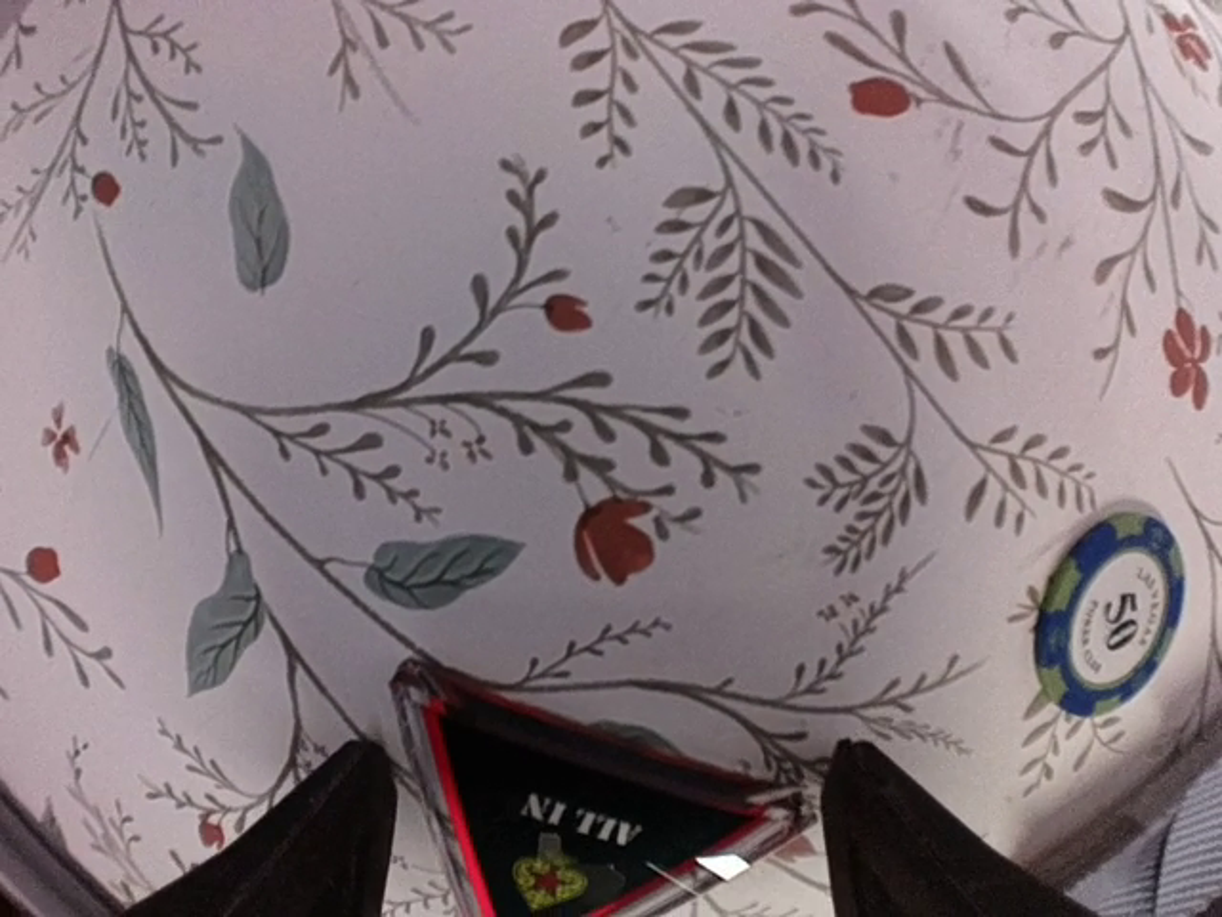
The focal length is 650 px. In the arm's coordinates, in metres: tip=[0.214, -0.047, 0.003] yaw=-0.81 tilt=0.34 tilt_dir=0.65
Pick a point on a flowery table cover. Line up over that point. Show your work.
Flowery table cover: pixel (676, 367)
Going straight down, the gripper lands at: (607, 779)
Offset right in the picture ≈ 0.010 m
Offset up in the picture ≈ 0.063 m
Picture right, in the arm's axes = (cos(yaw), sin(yaw)) = (cos(-0.81), sin(-0.81)) = (0.689, -0.724)
Picture up, in the arm's axes = (-sin(yaw), cos(yaw)) = (0.724, 0.689)
Move = offset right × picture right + offset up × picture up = 0.010 × (0.689, -0.724) + 0.063 × (0.724, 0.689) = (0.053, 0.036) m
New position = tip + move = (0.214, -0.047) + (0.053, 0.036) = (0.267, -0.011) m
Distance to move = √(0.053² + 0.036²) = 0.064 m
Lined up before moving (within 0.02 m)? 0.064 ≥ 0.02, so no
